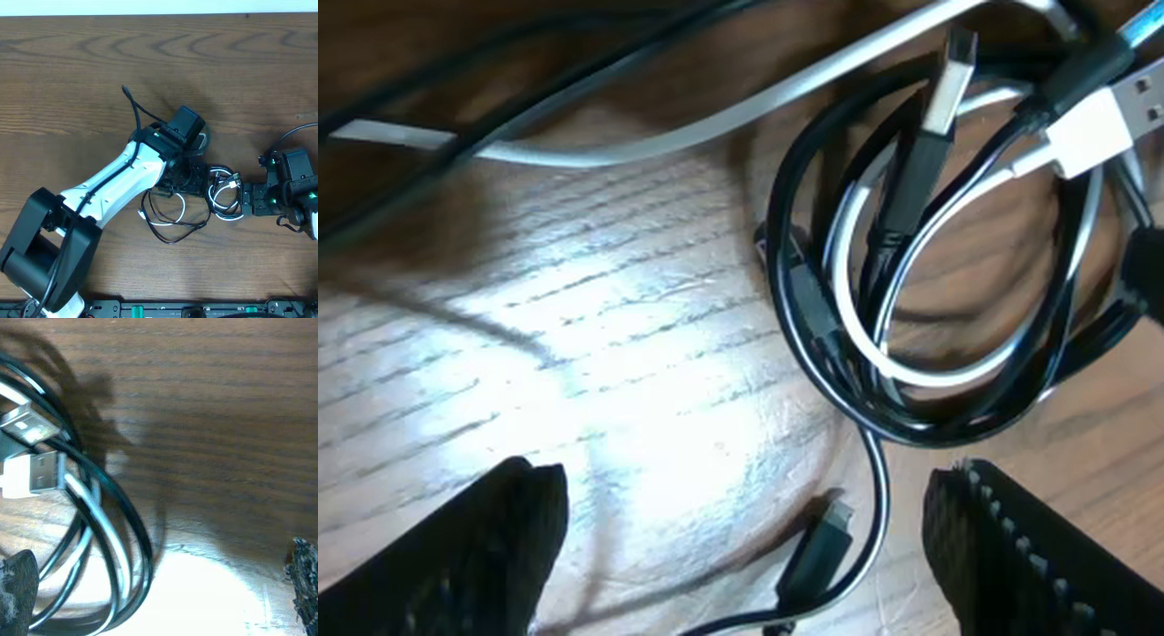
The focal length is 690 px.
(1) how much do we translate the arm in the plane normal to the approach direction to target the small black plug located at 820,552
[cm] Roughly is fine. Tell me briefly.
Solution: 2 centimetres to the right and 7 centimetres down.
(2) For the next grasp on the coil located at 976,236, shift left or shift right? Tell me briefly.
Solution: Right for the coil located at 976,236.
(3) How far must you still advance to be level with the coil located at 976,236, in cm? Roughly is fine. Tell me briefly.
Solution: 8 centimetres more.
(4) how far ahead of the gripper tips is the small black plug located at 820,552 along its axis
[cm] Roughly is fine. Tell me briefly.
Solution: Roughly 5 centimetres ahead of the tips.
